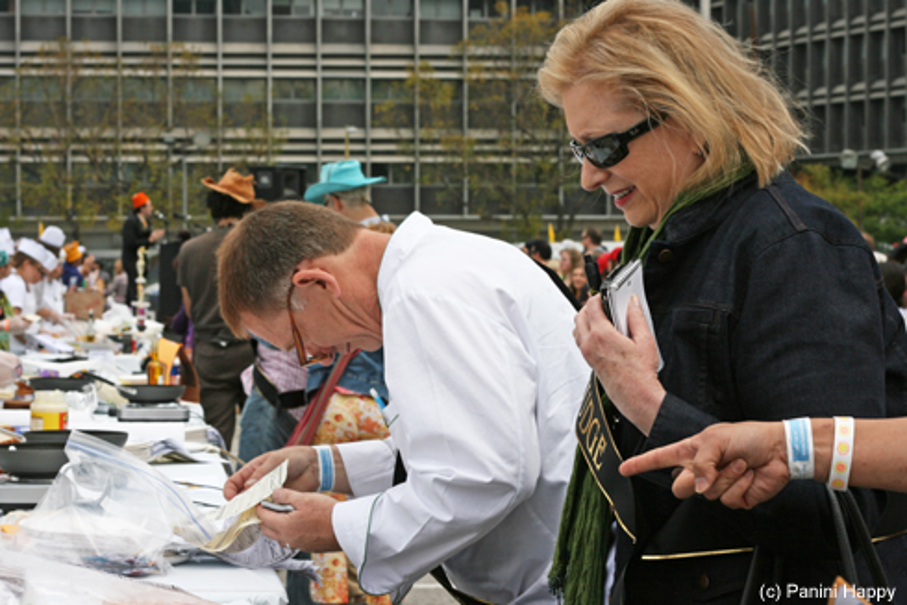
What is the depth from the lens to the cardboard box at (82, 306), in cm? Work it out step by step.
Edges: (64, 303), (104, 303)
Physical span across the view ≈ 38.1 cm
Span in the image = 104 − 64 = 40 px
Focal length ≈ 1090 px
Depth = focal length × physical span / span in the image = 1090 × 38.1 / 40 = 1038.2 cm
